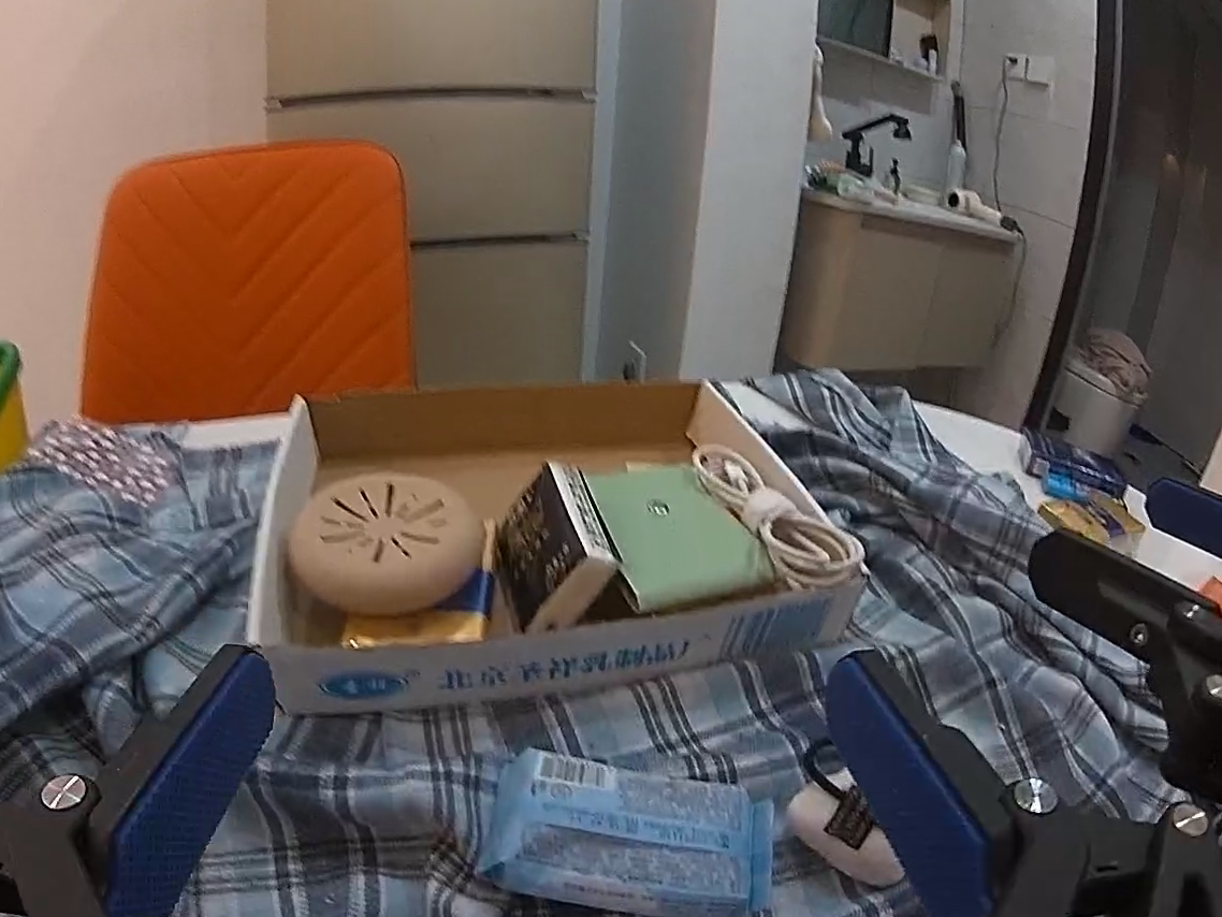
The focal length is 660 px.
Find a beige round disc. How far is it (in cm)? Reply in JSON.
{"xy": [377, 541], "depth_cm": 25.5}
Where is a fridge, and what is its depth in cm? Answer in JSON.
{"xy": [431, 57], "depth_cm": 84.6}
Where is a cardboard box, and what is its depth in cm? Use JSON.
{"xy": [484, 445], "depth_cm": 38.1}
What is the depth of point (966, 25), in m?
1.468
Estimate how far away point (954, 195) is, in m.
1.568
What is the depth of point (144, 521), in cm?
30.3
